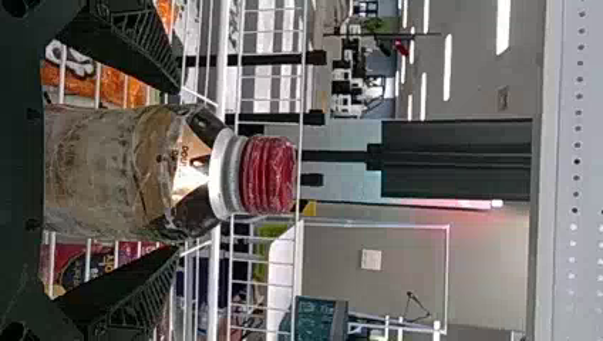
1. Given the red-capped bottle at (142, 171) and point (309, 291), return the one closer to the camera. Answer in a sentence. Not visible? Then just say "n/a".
Of the red-capped bottle at (142, 171) and point (309, 291), the shallower in depth is the red-capped bottle at (142, 171).
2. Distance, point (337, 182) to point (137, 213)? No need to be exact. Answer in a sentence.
The segment joining point (337, 182) and point (137, 213) has a length of 194cm.
